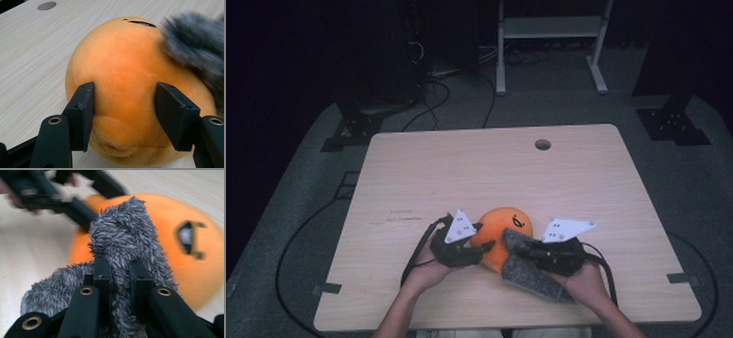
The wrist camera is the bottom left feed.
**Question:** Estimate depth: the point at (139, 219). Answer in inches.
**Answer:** The point at (139, 219) sits about 3.5 inches away.

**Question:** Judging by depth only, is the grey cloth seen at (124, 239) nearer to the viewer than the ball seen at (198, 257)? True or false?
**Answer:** true

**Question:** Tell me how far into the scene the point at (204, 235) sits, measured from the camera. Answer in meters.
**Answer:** Roughly 0.101 meters.

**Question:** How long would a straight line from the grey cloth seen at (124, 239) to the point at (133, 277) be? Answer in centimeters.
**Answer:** About 2.4 centimeters apart.

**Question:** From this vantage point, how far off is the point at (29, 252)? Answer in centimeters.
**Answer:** It's roughly 22.8 centimeters from the lens.

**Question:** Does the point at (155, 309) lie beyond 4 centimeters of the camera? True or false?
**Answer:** true

